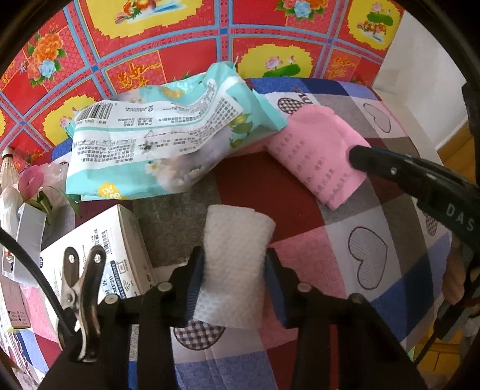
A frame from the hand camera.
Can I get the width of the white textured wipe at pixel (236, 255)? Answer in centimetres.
3.6 centimetres
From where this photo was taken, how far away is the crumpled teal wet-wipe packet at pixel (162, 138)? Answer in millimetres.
124 millimetres
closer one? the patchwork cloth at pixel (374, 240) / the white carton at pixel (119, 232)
the white carton
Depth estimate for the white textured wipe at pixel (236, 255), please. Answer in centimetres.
10.6 centimetres
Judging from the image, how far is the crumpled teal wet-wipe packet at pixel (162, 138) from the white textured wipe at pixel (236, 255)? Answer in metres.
0.098 metres
